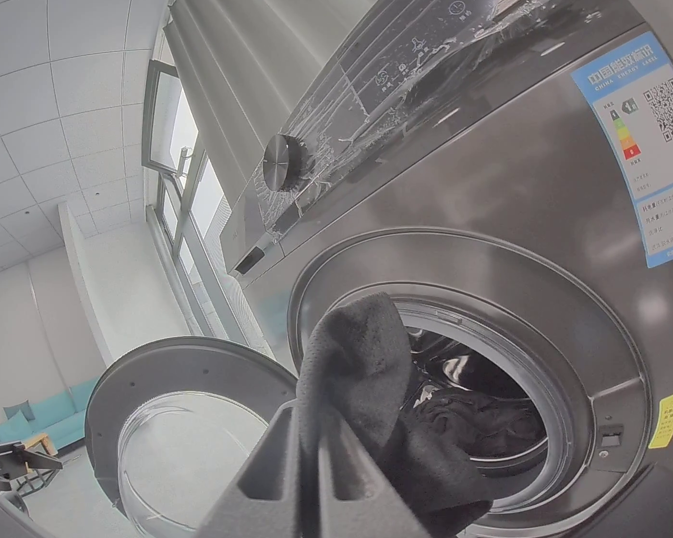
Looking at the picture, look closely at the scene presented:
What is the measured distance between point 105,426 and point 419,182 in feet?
1.791

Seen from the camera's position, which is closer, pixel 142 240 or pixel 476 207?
pixel 476 207

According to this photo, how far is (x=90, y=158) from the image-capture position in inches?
66.05

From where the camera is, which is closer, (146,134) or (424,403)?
(424,403)

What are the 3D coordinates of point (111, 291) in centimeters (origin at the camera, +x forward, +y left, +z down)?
(257.1, 304.9, 30.7)

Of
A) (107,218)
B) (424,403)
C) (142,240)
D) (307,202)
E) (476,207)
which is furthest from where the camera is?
(142,240)

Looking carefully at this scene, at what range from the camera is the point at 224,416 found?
1.056 feet

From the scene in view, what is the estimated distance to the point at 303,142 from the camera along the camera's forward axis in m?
0.219

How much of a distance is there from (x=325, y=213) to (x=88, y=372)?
11.834 feet

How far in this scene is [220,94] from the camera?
0.934 m

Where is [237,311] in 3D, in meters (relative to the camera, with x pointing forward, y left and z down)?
(2.444, 1.022, 0.444)

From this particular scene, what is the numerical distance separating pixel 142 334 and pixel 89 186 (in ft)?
6.657

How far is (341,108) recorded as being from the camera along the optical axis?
0.178 metres

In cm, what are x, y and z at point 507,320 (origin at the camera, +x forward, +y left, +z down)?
(16.2, -12.5, 3.7)

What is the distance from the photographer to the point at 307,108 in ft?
0.677

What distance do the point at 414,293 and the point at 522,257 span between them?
0.304 feet

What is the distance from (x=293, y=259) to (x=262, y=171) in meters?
0.116

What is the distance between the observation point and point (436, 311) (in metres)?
0.196

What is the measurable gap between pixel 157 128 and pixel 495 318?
2893 millimetres

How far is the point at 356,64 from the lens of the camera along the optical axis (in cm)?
15.7

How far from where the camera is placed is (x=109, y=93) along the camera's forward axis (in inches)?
51.02

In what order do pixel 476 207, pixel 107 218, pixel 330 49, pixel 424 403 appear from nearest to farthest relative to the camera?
pixel 476 207
pixel 424 403
pixel 330 49
pixel 107 218

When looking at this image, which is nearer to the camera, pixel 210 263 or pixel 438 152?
pixel 438 152
